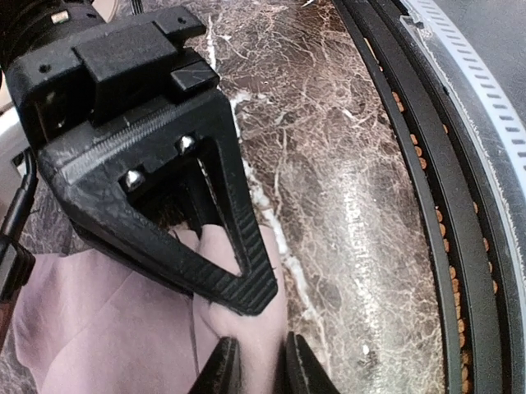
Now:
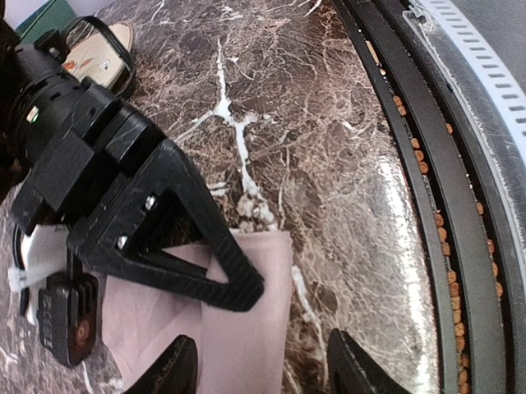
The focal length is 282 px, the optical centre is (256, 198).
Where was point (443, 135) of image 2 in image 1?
[440, 134]
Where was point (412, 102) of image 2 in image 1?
[410, 99]
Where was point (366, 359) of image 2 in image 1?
on the gripper
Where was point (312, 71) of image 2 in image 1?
[310, 57]
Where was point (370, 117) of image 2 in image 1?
[370, 109]
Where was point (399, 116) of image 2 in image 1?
[399, 112]
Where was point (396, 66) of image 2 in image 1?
[394, 65]
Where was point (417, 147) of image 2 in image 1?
[416, 143]
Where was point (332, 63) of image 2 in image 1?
[331, 53]
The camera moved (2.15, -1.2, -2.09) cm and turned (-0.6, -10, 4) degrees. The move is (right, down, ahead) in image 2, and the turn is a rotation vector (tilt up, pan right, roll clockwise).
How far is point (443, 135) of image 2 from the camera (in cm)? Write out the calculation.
Same point in image 1: (440, 134)
Lens distortion: too large to triangulate
Estimated depth ≈ 15.0 cm
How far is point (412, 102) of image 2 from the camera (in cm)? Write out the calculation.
Same point in image 1: (410, 99)
Lens distortion: too large to triangulate
Estimated depth ≈ 16.4 cm
